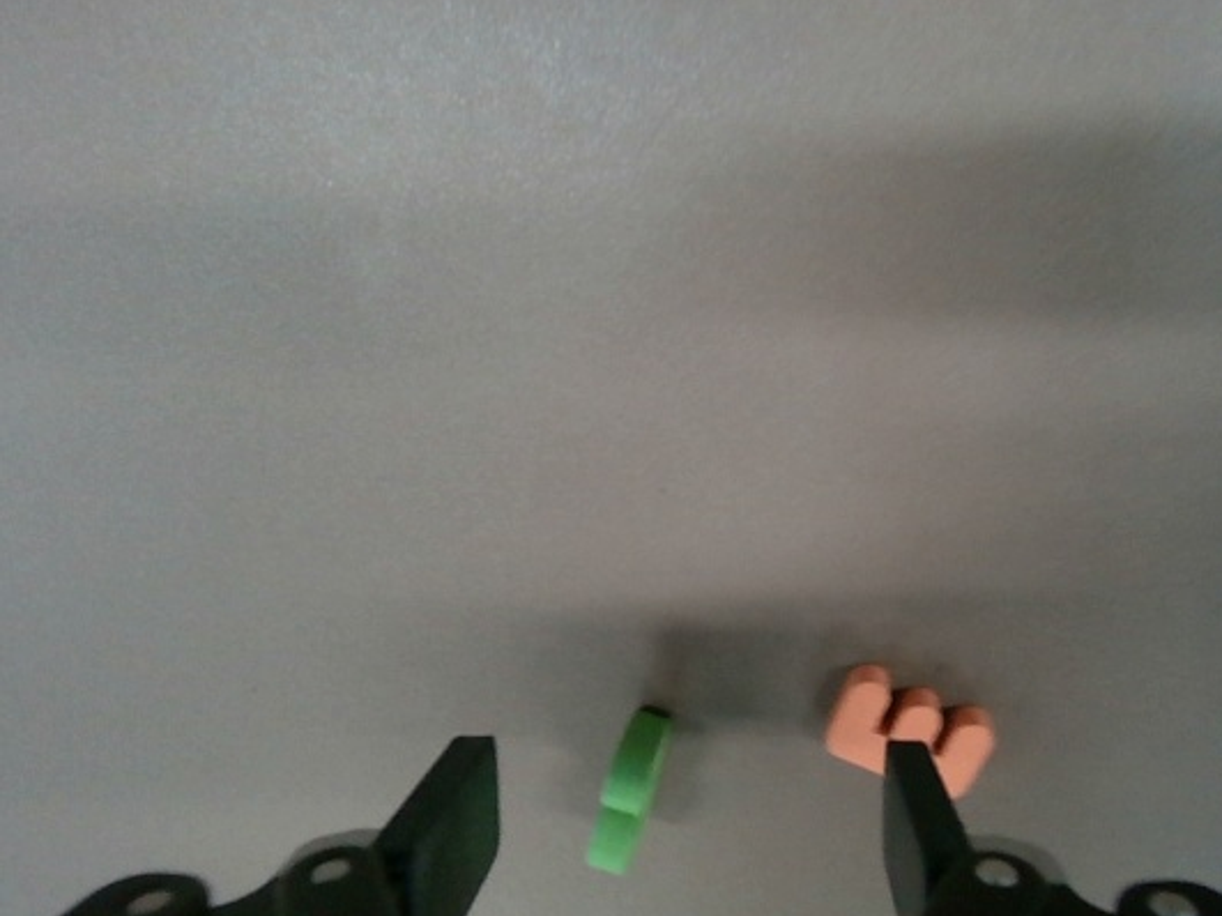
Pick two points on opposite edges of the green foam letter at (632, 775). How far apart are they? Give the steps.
True size ≈ 3.6 cm
Opposite edges: (607, 870), (652, 704)
Size in the image = sqrt((652 - 607)^2 + (870 - 704)^2) = 172 px
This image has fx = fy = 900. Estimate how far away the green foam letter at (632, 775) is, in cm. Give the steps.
Depth = focal length * true size / size in the image = 900 * 3.6 / 172 = 18.8 cm
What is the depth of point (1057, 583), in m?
0.18
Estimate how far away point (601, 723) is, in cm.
20.4
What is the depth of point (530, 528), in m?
0.19
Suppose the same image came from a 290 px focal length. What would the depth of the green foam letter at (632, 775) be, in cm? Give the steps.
Depth = focal length * true size / size in the image = 290 * 3.6 / 172 = 6.1 cm
